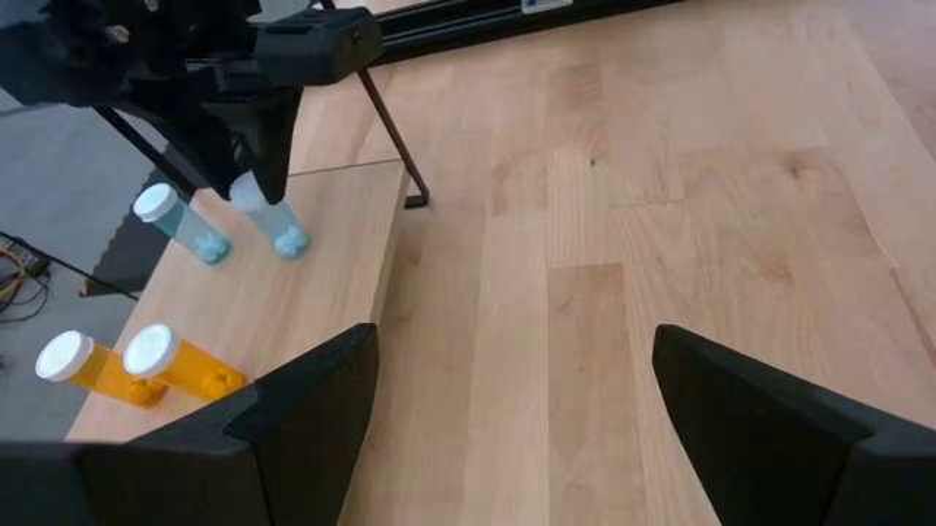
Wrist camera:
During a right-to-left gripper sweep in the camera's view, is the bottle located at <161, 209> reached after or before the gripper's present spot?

after

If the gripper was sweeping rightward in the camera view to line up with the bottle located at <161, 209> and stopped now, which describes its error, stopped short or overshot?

overshot

